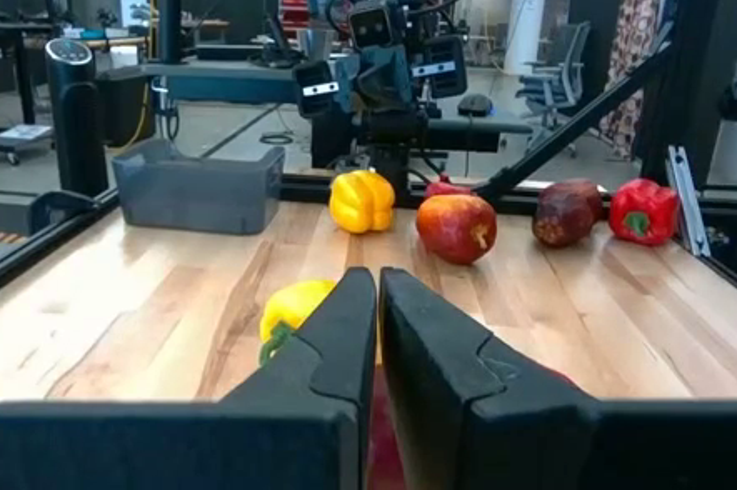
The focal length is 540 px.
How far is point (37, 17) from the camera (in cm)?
437.6
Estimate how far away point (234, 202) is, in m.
0.64
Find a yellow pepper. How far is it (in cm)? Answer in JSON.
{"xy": [362, 192], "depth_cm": 64.6}
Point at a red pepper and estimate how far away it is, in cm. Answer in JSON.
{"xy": [644, 207], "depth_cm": 63.5}
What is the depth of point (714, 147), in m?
3.90
